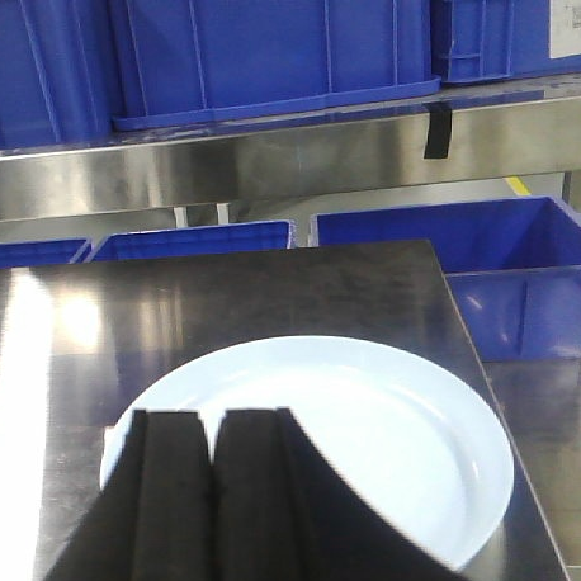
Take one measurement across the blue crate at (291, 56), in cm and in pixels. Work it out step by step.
True span ~ 32.7 cm
Edges: (121, 64), (429, 51)
Span in the image = sqrt((429 - 121)**2 + (64 - 51)**2) = 308 px
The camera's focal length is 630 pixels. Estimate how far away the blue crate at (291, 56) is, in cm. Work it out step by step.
Distance = focal length * true span / span in the image = 630 * 32.7 / 308 = 66.9 cm
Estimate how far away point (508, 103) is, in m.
0.494
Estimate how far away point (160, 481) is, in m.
0.090
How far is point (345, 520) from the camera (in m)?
0.081
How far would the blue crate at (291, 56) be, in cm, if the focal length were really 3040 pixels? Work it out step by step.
Distance = focal length * true span / span in the image = 3040 * 32.7 / 308 = 322.8 cm
